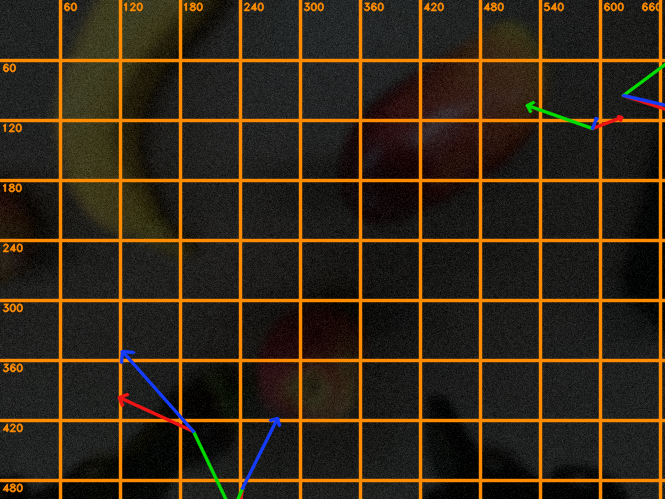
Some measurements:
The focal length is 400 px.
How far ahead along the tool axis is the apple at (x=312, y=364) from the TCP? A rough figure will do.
7 cm

